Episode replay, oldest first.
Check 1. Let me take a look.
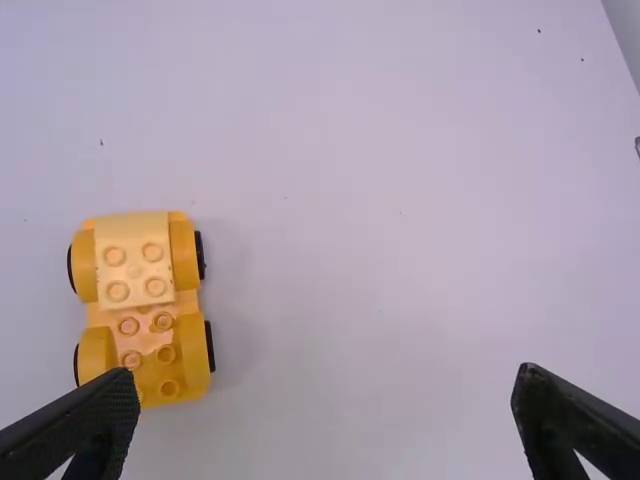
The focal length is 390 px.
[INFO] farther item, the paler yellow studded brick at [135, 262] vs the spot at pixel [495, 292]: spot at pixel [495, 292]
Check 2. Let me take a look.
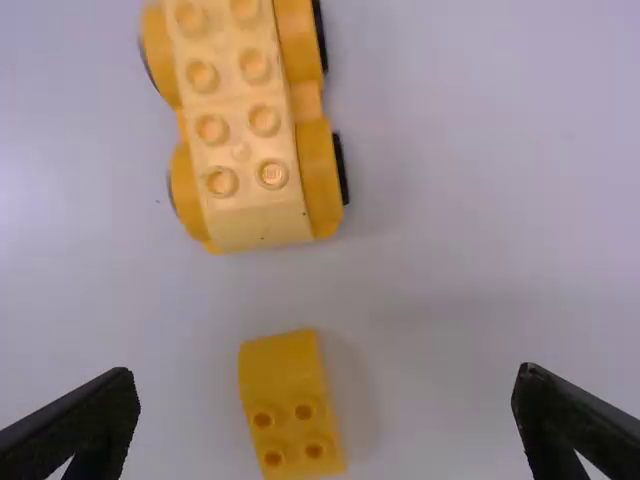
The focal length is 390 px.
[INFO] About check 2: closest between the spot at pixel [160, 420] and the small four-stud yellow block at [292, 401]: small four-stud yellow block at [292, 401]
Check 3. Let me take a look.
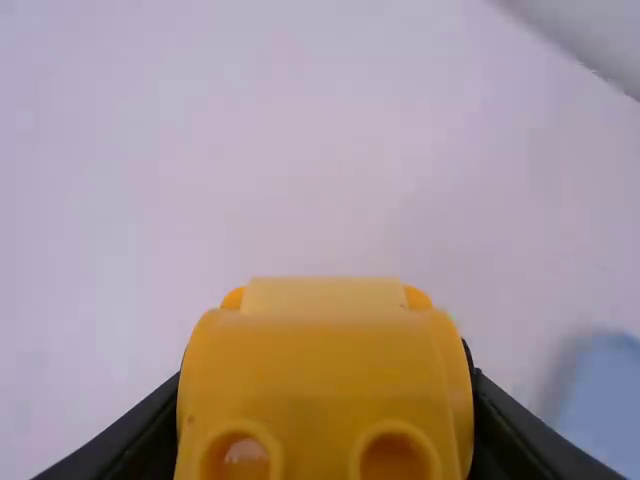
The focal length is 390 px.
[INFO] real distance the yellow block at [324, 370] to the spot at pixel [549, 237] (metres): 0.234
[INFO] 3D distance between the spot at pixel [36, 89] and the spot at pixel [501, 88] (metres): 0.294
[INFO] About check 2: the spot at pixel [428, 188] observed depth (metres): 0.161
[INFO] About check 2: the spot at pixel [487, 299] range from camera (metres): 0.165
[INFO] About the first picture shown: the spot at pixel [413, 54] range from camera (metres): 0.289
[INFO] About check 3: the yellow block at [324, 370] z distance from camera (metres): 0.065
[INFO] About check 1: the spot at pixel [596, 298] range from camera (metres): 0.294
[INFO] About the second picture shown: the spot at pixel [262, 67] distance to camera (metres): 0.122
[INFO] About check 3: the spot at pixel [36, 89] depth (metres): 0.220
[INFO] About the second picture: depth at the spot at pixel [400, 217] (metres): 0.163
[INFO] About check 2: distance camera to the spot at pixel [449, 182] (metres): 0.161
